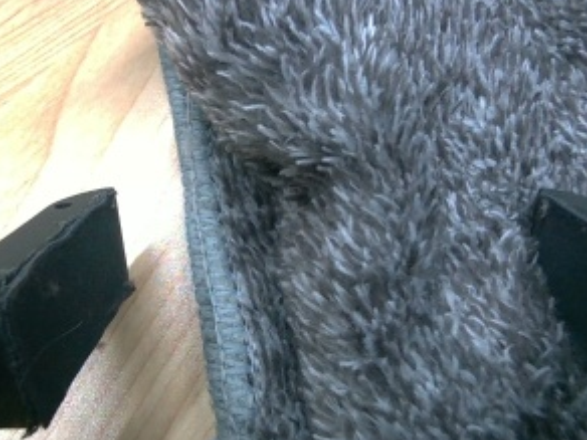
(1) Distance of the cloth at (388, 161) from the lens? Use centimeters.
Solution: Around 9.6 cm
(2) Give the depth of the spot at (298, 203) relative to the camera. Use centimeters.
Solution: Around 8.9 cm
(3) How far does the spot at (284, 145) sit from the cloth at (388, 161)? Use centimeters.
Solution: Around 2.5 cm
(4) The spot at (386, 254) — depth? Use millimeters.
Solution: Around 82 mm
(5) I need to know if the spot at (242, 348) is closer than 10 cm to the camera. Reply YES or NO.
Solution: YES
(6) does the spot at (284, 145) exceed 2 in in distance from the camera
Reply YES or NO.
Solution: YES
